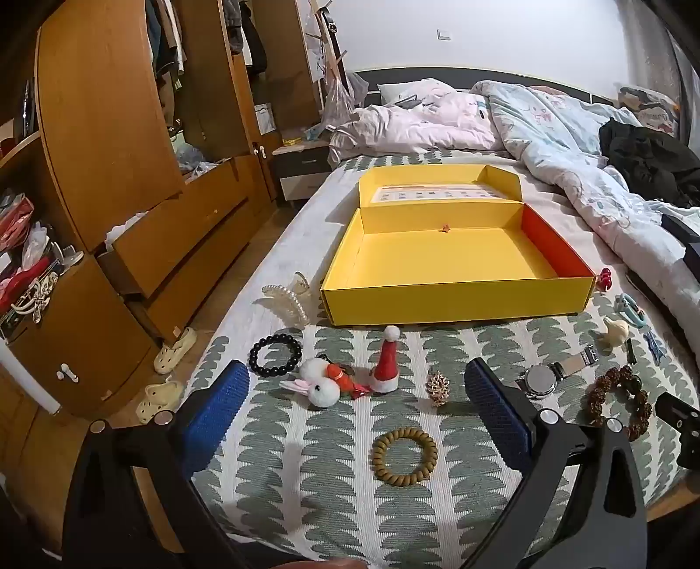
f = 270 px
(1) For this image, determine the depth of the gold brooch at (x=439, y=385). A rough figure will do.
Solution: The camera is 25 cm from the gold brooch at (x=439, y=385).
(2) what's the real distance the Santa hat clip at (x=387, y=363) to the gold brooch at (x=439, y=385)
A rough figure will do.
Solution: Approximately 6 cm.
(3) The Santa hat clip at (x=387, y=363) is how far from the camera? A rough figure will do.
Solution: Close to 24 cm.
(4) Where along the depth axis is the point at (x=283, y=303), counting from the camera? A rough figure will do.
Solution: I'd say 38 cm.
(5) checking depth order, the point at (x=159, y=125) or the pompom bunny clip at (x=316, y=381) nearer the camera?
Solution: The pompom bunny clip at (x=316, y=381) is nearer the lens.
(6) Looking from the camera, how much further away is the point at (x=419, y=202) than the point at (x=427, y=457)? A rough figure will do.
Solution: Just about 28 cm.
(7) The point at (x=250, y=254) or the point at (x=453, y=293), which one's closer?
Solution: Closer: the point at (x=453, y=293)
